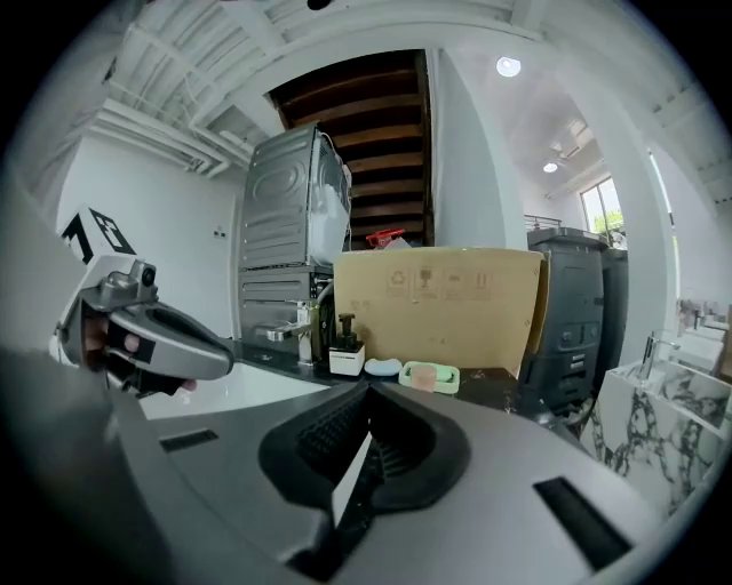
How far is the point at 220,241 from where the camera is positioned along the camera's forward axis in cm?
181.8

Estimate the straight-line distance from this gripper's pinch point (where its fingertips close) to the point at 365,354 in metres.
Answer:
0.340

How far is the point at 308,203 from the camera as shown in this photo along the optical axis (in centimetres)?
73.6

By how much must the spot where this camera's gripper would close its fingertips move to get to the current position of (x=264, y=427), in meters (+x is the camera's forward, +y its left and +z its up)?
(-0.061, 0.029, 0.007)

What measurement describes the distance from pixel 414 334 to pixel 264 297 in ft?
2.514

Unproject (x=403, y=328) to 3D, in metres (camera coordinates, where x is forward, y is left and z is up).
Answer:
(0.393, -0.080, -0.077)

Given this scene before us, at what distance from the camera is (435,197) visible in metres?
1.870

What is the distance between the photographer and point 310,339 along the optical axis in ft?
1.330

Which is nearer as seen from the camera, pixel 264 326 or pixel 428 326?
pixel 428 326

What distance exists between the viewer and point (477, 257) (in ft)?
1.058

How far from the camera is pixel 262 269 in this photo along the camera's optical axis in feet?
2.630

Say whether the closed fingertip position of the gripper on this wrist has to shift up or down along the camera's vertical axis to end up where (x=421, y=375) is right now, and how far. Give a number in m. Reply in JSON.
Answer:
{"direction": "down", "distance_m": 0.036}

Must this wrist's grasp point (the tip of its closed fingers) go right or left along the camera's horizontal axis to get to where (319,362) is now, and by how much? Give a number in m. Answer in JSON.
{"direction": "left", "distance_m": 0.122}

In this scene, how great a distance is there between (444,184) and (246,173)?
2619 mm

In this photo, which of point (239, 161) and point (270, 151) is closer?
point (270, 151)

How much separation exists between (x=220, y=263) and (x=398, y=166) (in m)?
2.442

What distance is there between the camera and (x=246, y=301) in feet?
2.744

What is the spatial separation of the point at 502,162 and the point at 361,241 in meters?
1.879

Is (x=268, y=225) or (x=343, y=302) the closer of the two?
(x=343, y=302)

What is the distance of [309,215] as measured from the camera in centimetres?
74.1

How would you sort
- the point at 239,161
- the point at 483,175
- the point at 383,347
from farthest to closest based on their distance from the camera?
the point at 239,161 > the point at 483,175 > the point at 383,347

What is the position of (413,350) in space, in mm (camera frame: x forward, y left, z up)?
(395, -106, -131)

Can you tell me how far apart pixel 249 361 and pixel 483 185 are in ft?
3.618

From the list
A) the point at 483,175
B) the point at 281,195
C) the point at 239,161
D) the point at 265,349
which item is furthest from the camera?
the point at 239,161

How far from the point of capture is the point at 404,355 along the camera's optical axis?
403mm

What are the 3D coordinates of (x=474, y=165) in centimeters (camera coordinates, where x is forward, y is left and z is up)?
(66.7, -53.1, 66.1)

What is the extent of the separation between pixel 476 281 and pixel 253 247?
99.5 centimetres
